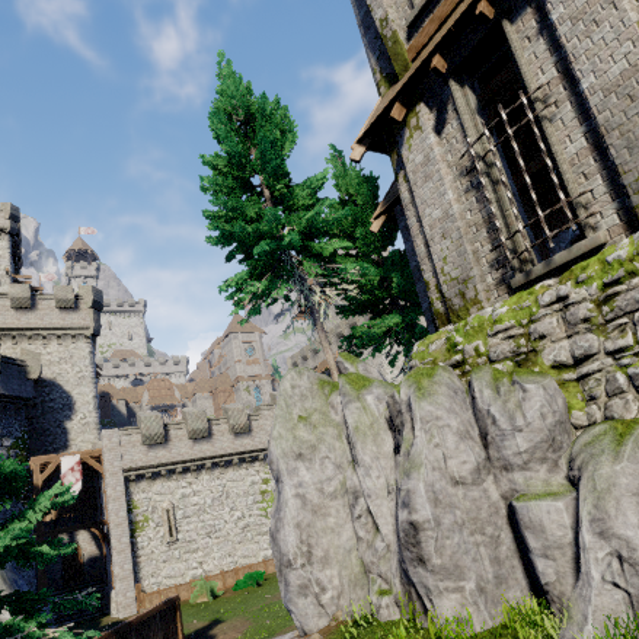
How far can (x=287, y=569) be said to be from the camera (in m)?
9.12

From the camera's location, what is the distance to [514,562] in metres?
6.96

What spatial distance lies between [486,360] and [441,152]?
16.2 feet

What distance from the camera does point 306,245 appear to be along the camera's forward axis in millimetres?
16879

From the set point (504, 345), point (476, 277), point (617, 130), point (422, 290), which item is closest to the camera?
point (617, 130)

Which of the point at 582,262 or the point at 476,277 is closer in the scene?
the point at 582,262

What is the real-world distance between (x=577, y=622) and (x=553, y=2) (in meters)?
9.75

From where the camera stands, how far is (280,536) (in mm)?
9643

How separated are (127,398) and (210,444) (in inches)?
1919

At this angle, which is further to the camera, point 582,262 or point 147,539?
point 147,539

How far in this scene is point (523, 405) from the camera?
7465 mm

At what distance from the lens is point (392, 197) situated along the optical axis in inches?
653

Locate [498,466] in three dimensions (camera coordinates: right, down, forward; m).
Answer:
(2.83, 2.38, 7.48)

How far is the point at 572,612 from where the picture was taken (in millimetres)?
5585

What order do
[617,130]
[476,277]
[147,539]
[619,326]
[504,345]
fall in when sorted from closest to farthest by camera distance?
[619,326], [617,130], [504,345], [476,277], [147,539]

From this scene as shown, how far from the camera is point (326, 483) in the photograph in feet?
34.3

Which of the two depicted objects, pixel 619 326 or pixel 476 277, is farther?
pixel 476 277

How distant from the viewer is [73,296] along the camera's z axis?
35342 millimetres

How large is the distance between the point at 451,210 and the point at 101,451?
26.2m

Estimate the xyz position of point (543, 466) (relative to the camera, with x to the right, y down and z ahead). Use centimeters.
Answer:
(333, 223, 707)

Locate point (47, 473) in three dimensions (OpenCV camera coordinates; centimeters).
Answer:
(-1625, 923, 2582)

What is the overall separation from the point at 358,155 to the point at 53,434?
3016 centimetres

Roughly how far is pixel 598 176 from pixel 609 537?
5795 mm
